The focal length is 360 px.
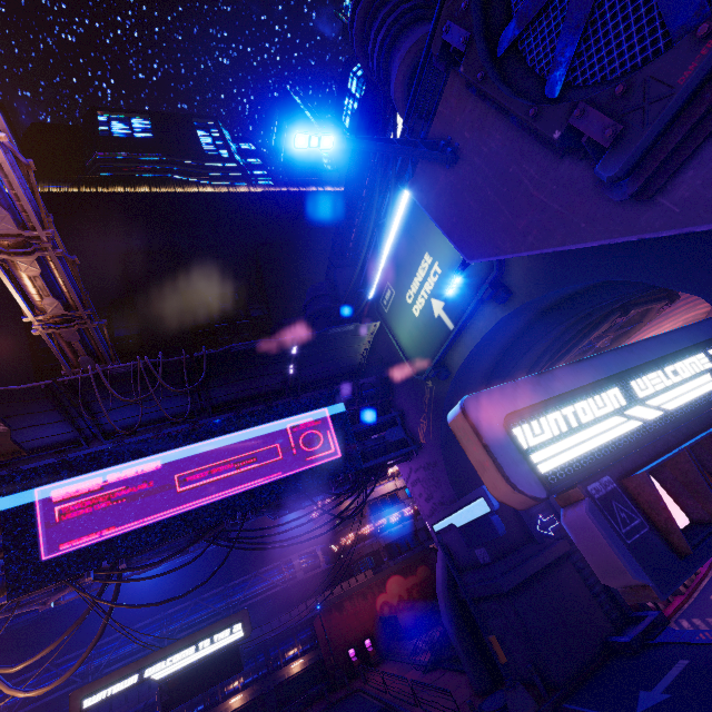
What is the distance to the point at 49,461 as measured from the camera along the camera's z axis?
47.1 ft

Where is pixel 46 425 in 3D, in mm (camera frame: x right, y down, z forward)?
(-11736, 2634, 13484)

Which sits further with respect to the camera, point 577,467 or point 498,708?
point 498,708

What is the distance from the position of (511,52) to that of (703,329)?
15.1 ft

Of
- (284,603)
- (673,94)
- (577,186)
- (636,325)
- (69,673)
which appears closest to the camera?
(673,94)

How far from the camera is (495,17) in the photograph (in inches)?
203

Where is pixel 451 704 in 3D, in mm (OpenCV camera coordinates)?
(4525, 16593, 16938)

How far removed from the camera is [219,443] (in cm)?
1634

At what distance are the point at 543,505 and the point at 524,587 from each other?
4517mm

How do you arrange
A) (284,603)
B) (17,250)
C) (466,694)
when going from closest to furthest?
(17,250), (466,694), (284,603)

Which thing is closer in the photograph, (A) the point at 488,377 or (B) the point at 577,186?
(B) the point at 577,186

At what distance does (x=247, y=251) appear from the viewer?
7738 cm

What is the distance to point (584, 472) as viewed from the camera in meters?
2.70

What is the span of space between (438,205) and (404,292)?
31.3 ft

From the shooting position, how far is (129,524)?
46.8ft

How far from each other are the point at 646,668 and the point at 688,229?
1663 centimetres

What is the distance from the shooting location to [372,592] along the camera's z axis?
3453 centimetres

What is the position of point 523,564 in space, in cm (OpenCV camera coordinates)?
(752, 937, 1599)

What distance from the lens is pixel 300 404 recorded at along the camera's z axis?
18234 mm

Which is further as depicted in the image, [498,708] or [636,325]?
[636,325]

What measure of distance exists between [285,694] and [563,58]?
41363 millimetres

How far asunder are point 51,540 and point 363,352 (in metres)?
14.8

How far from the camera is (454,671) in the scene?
20.7 meters
